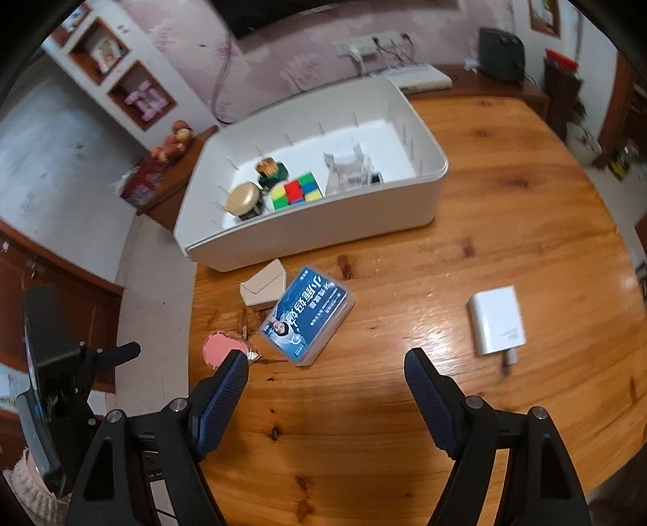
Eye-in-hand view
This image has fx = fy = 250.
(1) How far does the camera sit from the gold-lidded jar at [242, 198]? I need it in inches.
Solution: 11.8in
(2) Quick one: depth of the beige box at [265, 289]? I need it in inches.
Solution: 10.1in
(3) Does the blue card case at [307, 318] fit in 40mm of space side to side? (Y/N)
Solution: N
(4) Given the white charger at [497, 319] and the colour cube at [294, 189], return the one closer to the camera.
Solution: the white charger
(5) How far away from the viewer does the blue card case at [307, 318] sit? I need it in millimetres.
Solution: 220mm
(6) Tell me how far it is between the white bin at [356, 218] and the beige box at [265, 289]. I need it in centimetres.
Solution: 11.8cm
